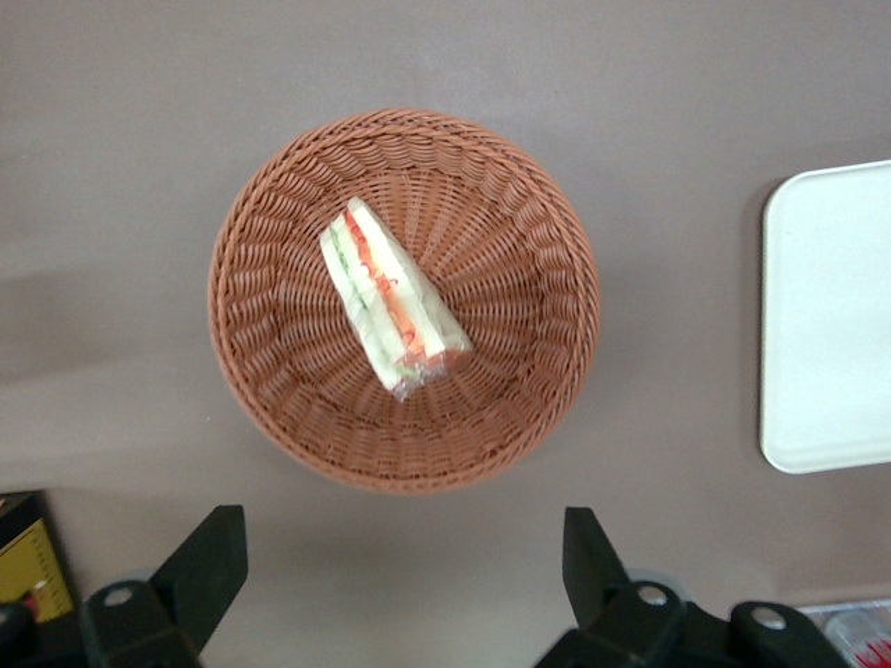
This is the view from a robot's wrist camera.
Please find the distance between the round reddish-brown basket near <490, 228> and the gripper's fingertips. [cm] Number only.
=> 30.1
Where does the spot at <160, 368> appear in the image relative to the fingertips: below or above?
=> above
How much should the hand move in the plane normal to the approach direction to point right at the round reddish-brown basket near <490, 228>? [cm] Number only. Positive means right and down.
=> (4.6, -9.6)
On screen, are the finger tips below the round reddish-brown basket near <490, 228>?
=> yes
